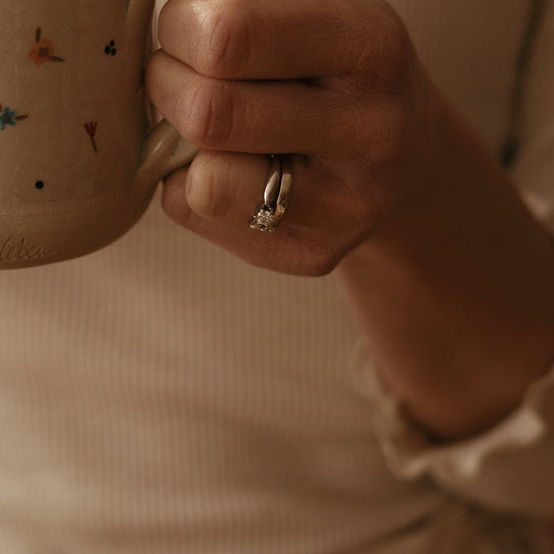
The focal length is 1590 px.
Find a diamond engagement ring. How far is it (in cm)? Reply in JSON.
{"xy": [274, 193], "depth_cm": 41.0}
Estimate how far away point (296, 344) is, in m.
0.569
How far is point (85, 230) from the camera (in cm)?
42.7
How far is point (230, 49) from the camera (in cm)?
39.1
